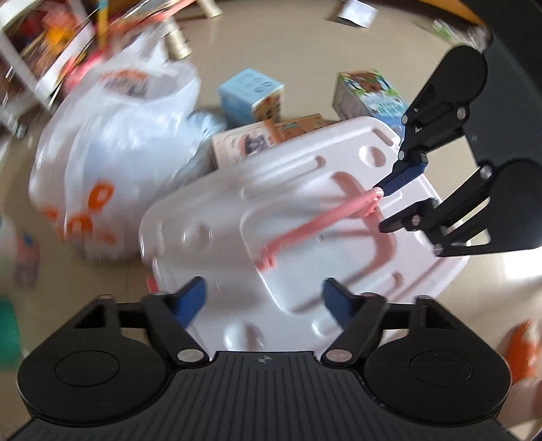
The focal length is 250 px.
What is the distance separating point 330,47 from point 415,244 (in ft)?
2.052

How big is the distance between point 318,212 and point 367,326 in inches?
5.58

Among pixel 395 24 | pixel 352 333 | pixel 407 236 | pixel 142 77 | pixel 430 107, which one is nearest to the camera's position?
pixel 352 333

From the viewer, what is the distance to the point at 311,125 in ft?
1.186

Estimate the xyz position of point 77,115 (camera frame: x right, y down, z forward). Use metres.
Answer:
(-0.249, -0.137, 0.235)

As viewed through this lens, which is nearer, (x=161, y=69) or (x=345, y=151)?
(x=345, y=151)

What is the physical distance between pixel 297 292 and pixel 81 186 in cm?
23.8

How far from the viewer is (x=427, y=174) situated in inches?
16.16

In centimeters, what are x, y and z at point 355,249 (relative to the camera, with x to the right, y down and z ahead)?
(6.9, 2.3, 19.6)

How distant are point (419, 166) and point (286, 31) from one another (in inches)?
27.43

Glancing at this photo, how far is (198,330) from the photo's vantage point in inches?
6.76

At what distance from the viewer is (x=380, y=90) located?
11.75 inches

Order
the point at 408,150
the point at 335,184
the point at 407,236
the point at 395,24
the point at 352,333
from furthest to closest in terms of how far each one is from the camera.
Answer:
the point at 395,24 → the point at 335,184 → the point at 407,236 → the point at 408,150 → the point at 352,333

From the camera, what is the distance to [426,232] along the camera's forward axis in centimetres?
13.9

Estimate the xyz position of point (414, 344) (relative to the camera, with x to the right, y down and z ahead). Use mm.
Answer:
(43, 37, 60)

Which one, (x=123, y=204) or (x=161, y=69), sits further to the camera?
(x=161, y=69)

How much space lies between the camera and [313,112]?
0.467 m

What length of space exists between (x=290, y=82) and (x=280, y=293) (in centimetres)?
48.6

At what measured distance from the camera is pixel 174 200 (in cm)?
21.3

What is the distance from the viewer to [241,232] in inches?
7.92

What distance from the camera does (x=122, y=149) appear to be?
22.9cm

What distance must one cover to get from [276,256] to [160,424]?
0.166 meters
